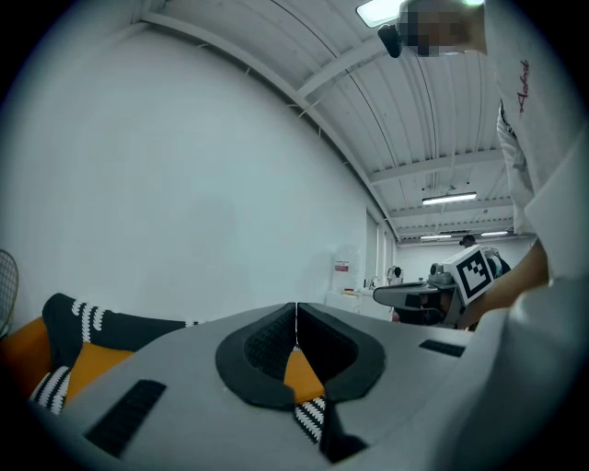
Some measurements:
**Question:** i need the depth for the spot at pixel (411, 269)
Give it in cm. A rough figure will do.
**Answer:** 490 centimetres

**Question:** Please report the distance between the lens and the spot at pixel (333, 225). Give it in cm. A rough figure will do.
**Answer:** 164 centimetres

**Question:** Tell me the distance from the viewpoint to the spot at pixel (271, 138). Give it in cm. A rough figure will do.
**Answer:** 106 centimetres

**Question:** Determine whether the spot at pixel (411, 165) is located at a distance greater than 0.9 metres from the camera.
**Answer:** yes

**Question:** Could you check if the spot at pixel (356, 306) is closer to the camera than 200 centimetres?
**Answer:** yes

